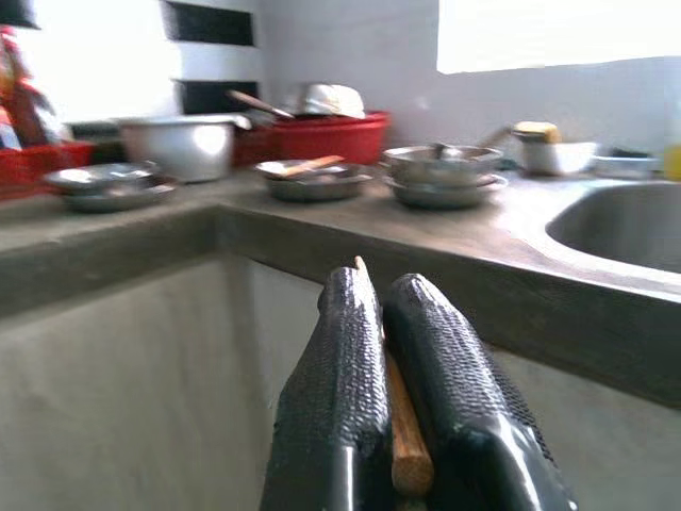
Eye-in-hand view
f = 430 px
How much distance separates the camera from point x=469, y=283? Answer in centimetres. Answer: 39.3 cm
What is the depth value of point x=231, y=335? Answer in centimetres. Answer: 71.8 cm
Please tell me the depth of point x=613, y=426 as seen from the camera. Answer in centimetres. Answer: 36.5 cm
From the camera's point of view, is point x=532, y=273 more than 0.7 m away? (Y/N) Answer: N
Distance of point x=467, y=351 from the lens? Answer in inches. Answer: 2.6 in
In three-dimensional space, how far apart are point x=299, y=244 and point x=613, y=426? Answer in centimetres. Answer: 37.0 cm
